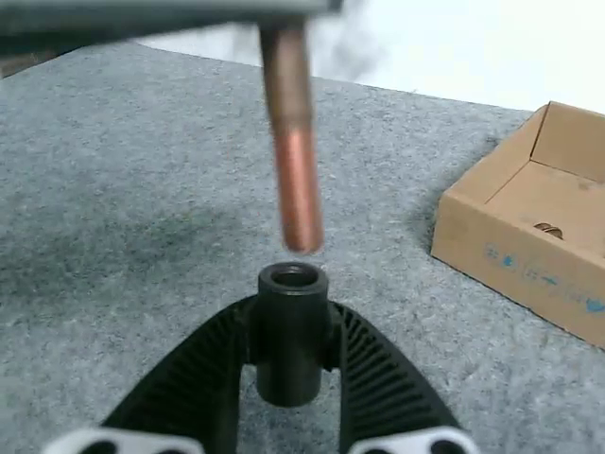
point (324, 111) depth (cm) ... 44.7
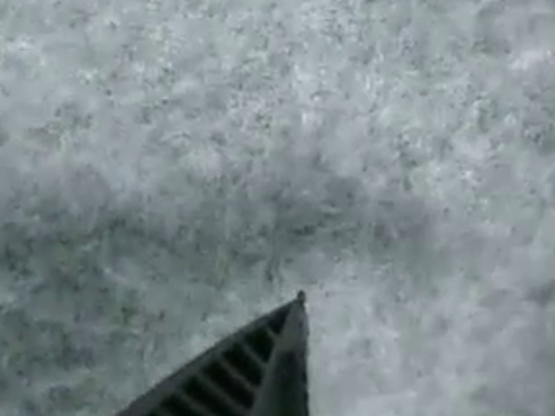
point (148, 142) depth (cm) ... 16.7
